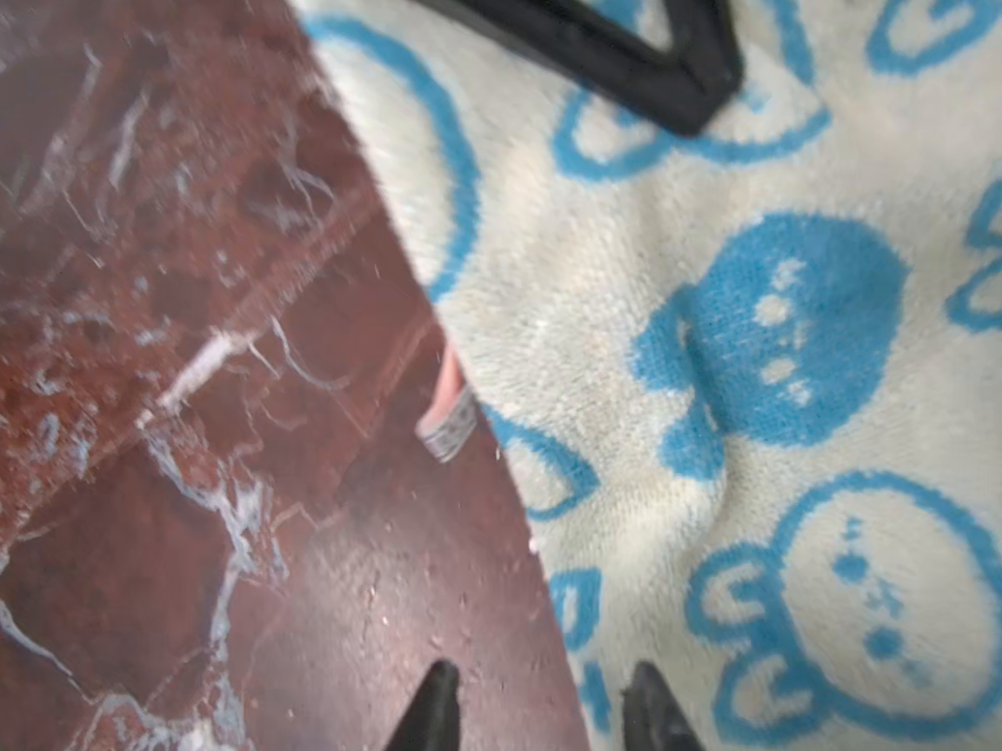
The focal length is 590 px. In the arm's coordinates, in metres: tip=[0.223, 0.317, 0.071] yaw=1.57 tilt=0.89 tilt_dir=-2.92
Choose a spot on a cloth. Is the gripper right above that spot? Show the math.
Cloth: at (871, 490)
Where the gripper would land: (578, 666)
Offset right in the picture ≈ 0.064 m
Offset up in the picture ≈ 0.031 m
Picture right, in the arm's axes = (cos(yaw), sin(yaw)) = (cos(1.57), sin(1.57)) = (0.001, 1.000)
Picture up, in the arm's axes = (-sin(yaw), cos(yaw)) = (-1.000, 0.001)
Move = offset right × picture right + offset up × picture up = 0.064 × (0.001, 1.000) + 0.031 × (-1.000, 0.001) = (-0.031, 0.064) m
Goal = tip + move = (0.223, 0.317) + (-0.031, 0.064) = (0.192, 0.381) m
Length of the move = √((-0.031)² + 0.064²) = 0.071 m
Lined up (within 0.02 m)? 0.071 ≥ 0.02, so no
